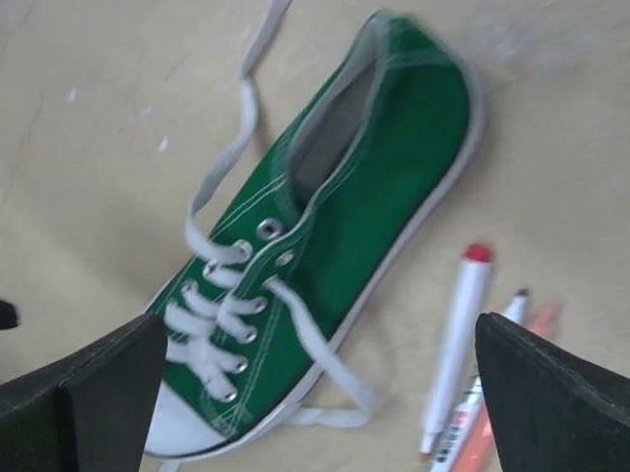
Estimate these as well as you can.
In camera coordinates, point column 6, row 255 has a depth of 364 mm.
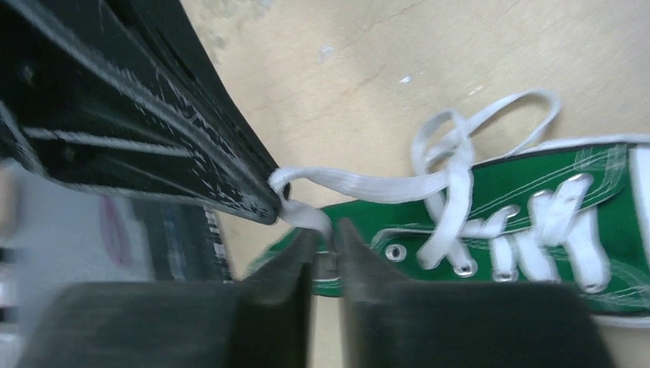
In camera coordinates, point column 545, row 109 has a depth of 199 mm.
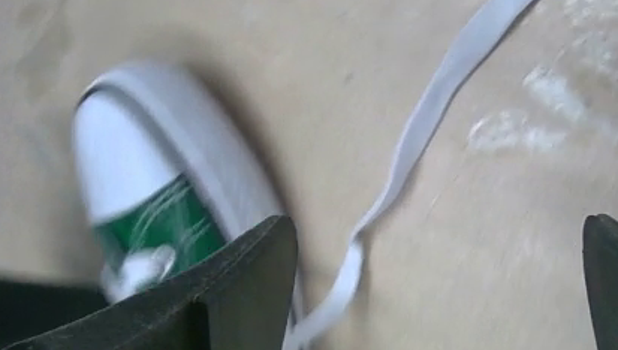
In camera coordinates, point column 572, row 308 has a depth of 195 mm.
